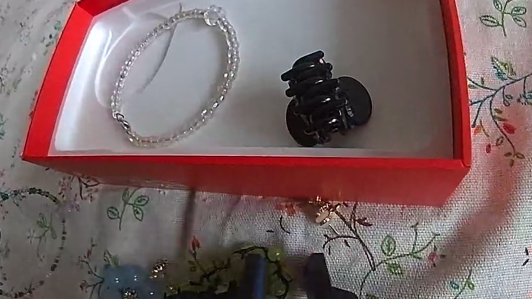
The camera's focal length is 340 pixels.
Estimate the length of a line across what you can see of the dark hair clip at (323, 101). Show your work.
Real size ~ 2.3 cm
Opposite edges: (302, 56), (338, 133)
Size in pixels = sqrt((338 - 302)**2 + (133 - 56)**2) = 85 px
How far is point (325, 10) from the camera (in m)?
0.106
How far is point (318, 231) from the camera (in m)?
0.127
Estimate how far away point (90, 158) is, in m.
0.105
